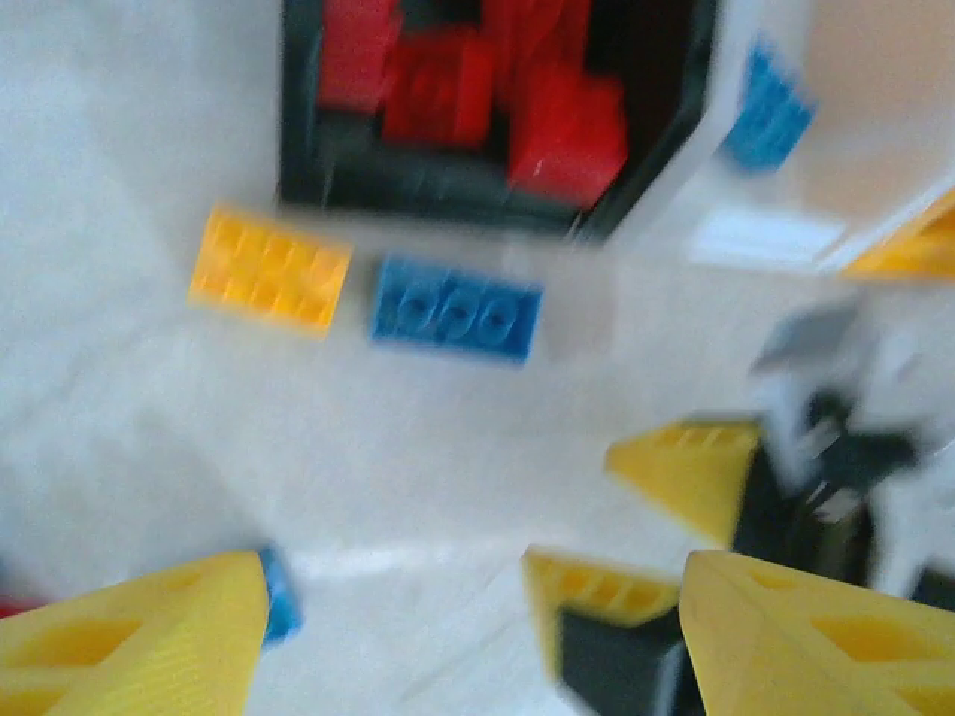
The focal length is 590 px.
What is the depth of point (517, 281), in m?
0.250
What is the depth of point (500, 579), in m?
0.278
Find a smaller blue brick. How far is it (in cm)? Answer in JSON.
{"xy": [429, 305], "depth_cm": 21.7}
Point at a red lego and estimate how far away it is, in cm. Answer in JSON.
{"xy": [439, 100], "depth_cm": 19.5}
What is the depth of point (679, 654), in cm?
15.3
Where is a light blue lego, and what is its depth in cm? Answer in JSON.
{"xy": [773, 120], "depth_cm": 24.6}
